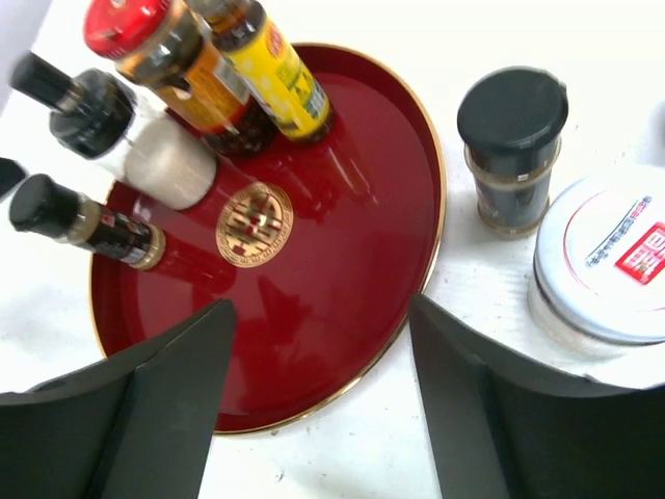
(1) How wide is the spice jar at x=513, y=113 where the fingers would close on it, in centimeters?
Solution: 4.0 centimeters
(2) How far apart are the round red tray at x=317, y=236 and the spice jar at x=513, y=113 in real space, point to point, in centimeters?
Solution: 16.5 centimeters
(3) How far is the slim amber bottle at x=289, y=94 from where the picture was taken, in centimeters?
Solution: 27.0 centimeters
